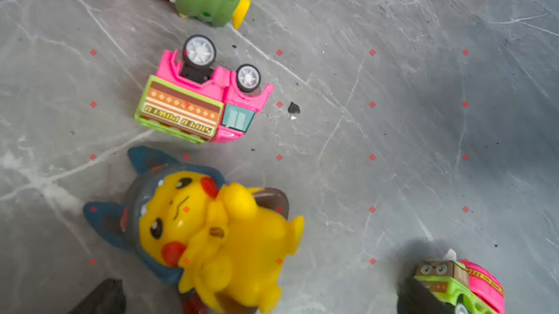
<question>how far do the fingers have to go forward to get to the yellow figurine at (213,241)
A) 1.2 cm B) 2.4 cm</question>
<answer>A</answer>
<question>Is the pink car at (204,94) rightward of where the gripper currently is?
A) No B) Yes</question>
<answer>A</answer>
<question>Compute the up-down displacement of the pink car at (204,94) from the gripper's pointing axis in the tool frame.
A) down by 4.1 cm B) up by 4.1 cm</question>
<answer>B</answer>
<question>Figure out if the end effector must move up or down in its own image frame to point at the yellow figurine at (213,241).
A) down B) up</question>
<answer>B</answer>
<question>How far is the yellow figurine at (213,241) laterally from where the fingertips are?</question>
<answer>Left by 1.5 cm</answer>
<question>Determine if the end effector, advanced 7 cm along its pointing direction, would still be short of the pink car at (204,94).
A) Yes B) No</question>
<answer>B</answer>
